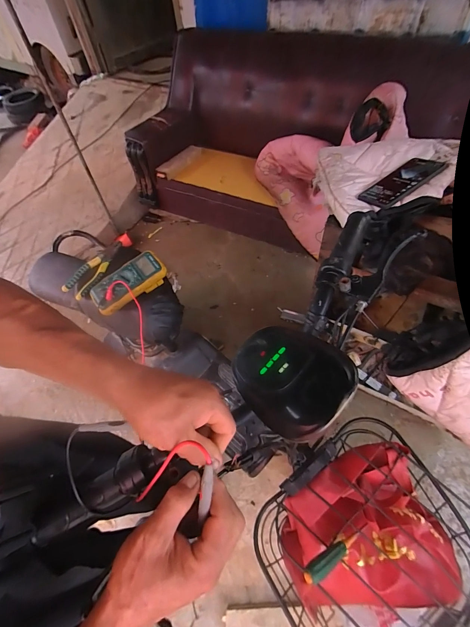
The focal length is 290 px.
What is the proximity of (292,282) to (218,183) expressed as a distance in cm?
73.3

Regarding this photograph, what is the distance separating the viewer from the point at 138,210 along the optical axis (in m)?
2.014

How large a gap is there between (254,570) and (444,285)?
3.659 ft

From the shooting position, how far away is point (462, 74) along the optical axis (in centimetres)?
124.6

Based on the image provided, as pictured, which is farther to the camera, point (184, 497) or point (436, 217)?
point (436, 217)

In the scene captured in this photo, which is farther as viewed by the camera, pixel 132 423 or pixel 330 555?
pixel 330 555

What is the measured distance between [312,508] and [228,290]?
130.0 cm

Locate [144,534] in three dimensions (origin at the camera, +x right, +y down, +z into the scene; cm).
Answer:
(-7.7, 18.9, 24.8)

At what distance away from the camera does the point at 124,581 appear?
0.236m

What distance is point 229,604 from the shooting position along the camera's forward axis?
38.46 inches

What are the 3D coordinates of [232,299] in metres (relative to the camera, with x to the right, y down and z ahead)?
(-0.012, -0.082, 1.651)

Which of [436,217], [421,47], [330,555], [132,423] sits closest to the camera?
[132,423]

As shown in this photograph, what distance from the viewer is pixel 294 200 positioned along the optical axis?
144.8 centimetres

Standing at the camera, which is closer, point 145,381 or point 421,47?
point 145,381

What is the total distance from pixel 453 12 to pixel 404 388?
1.747 m

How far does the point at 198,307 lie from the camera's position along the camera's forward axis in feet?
5.420

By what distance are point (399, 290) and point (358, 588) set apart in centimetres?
54.0

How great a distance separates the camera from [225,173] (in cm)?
174.6

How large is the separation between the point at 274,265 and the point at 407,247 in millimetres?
1205

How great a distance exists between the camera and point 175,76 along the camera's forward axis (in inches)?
69.07

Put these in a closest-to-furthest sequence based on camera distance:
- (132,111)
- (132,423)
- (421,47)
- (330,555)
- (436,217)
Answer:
1. (132,423)
2. (330,555)
3. (436,217)
4. (421,47)
5. (132,111)

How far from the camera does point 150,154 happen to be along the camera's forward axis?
168.0 centimetres

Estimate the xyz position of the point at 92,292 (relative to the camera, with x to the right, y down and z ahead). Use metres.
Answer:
(-0.360, -0.054, 0.737)
